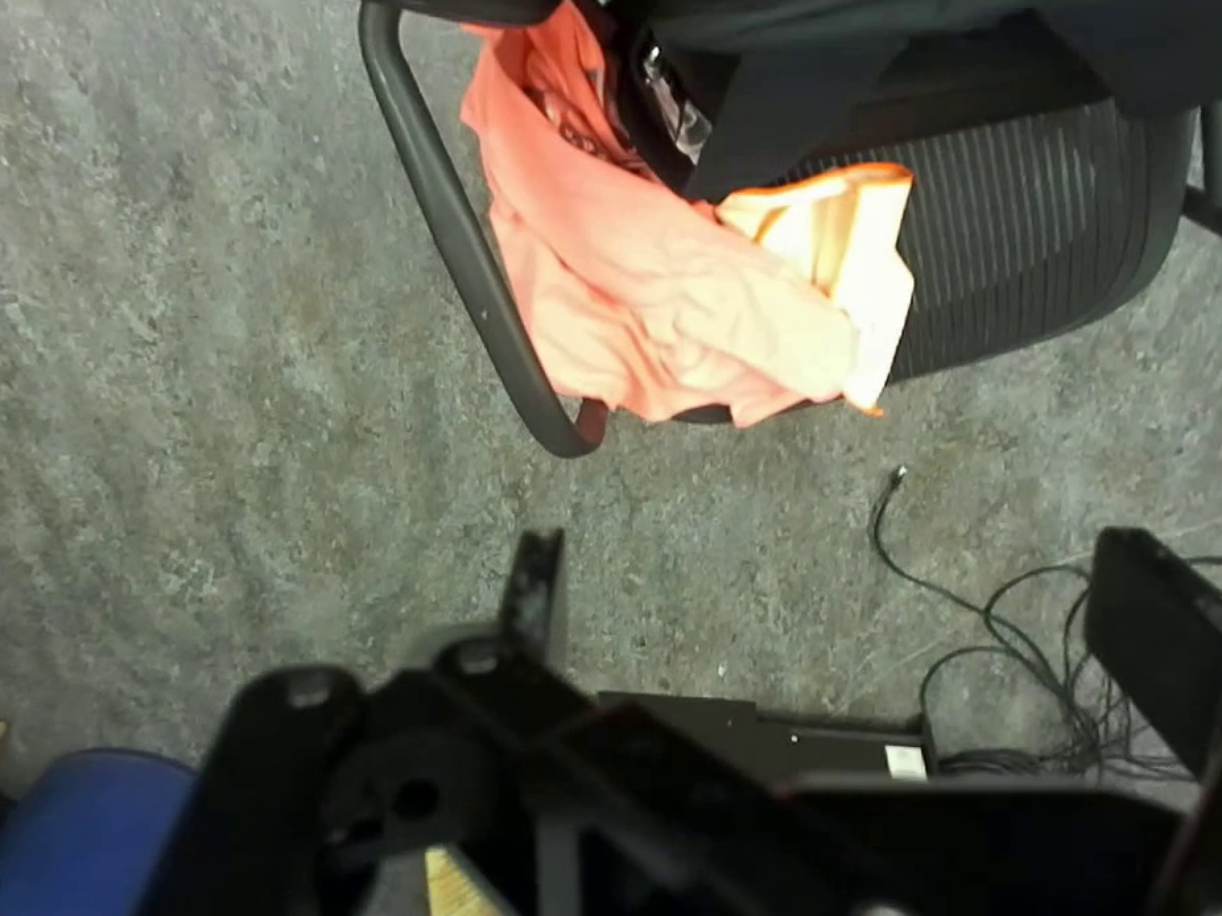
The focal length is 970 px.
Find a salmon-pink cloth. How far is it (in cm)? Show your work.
Pixel: (678, 320)
Endpoints: (468, 90), (765, 416)
Size in pixels = sqrt((765 - 468)**2 + (416 - 90)**2) = 441 px
True size ~ 39.6 cm
Depth = focal length * true size / size in pixels = 970 * 39.6 / 441 = 87.1 cm
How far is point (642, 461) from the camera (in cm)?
156.2
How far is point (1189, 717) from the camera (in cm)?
13.0
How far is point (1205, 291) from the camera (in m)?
1.371
